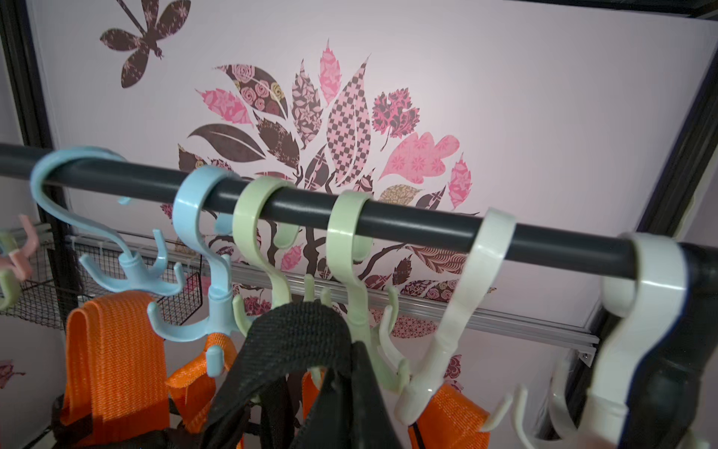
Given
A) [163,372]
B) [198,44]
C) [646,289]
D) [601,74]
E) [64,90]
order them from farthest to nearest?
[64,90] > [198,44] > [601,74] > [163,372] > [646,289]

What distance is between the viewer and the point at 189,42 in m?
0.468

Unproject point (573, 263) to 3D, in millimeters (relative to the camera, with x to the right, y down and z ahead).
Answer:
(107, 21, 120)

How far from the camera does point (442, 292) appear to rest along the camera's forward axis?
0.550 m

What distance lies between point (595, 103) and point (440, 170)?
261 millimetres

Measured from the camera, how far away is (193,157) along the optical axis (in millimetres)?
535

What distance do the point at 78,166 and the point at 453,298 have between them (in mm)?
224

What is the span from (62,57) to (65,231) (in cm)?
36.3

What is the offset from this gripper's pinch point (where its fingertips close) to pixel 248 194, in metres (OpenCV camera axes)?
(-0.054, -0.061, 0.037)

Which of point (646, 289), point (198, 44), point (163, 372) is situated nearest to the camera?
point (646, 289)

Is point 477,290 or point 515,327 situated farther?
point 515,327

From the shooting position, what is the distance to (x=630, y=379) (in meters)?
0.123

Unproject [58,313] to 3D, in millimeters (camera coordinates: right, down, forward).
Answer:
(-740, 232, 637)

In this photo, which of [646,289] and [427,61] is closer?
[646,289]

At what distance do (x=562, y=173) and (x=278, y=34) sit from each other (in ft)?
1.845

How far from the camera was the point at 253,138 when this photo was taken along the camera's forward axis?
1.663ft

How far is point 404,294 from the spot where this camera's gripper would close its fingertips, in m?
0.499

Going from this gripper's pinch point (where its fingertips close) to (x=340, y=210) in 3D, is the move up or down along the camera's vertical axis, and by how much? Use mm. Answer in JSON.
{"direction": "up", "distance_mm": 54}

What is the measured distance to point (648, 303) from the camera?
0.110 meters

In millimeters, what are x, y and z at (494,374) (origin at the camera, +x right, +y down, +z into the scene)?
(343, 351, 596)

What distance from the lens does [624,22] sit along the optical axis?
0.384m

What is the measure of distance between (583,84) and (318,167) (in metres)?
0.470

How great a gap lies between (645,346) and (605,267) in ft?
0.124

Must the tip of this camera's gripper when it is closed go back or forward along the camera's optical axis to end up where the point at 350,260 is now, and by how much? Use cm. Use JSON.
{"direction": "forward", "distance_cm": 3.1}

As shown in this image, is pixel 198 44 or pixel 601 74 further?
pixel 198 44

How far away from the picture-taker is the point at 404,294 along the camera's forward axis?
56.5cm

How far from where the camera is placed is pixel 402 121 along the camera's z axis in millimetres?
460
